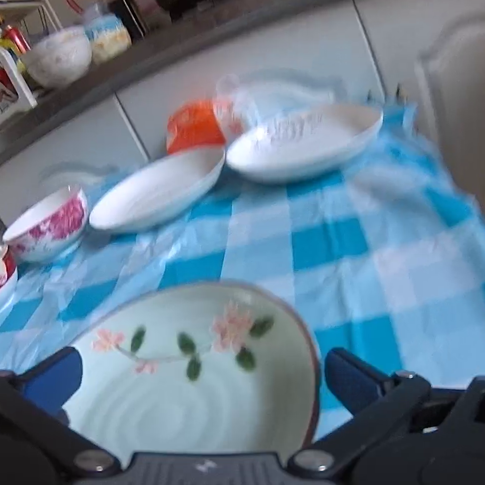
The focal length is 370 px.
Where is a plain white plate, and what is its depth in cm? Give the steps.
Pixel: (152, 195)
Edge pixels: (97, 229), (225, 153)
Size in pixels = √((225 − 97)² + (229 − 153)²) = 149 px
Actual size ≈ 17.8 cm
Depth = focal length × actual size / size in pixels = 370 × 17.8 / 149 = 44.2 cm
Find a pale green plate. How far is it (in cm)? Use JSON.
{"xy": [200, 367], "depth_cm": 18.8}
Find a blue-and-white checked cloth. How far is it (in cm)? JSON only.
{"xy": [389, 261], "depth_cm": 21.6}
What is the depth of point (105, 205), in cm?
47.9
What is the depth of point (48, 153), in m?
0.653
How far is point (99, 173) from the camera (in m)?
0.663
